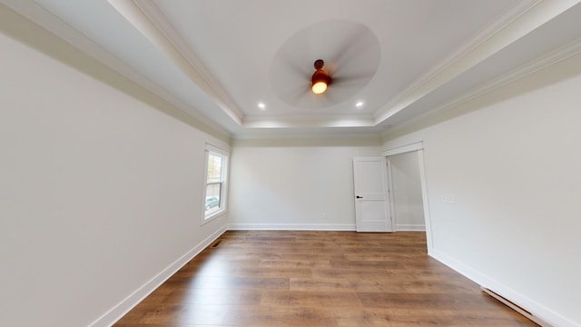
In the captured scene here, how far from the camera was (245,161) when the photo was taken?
15.3ft

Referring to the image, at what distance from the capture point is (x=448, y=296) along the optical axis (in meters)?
2.01

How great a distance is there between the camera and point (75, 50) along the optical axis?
142 cm

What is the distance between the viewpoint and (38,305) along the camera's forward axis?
3.82ft

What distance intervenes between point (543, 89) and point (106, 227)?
439 centimetres

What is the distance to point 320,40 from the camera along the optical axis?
1.81 metres

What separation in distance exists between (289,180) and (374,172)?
7.30 feet

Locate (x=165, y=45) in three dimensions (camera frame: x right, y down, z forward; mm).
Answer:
(-1221, -1150, 1689)

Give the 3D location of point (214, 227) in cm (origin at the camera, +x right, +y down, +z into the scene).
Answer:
(-168, 142, 382)

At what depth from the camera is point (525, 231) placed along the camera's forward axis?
5.99ft

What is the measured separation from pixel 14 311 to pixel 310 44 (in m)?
3.01

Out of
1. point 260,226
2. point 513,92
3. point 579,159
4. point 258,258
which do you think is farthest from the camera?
point 260,226

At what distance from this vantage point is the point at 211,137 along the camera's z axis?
3.61 meters

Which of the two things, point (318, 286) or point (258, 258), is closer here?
point (318, 286)

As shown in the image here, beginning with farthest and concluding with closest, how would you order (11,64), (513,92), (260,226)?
(260,226) → (513,92) → (11,64)

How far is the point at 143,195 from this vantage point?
202 centimetres

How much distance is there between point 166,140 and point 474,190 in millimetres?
4241

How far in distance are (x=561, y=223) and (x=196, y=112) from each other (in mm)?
4609

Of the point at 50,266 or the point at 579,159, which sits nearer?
the point at 50,266

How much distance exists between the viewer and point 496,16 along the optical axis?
1.55 meters

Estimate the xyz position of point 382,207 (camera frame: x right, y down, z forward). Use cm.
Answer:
(232, 111, 436)

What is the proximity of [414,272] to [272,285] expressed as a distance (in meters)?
2.04

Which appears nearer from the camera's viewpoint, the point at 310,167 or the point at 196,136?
the point at 196,136
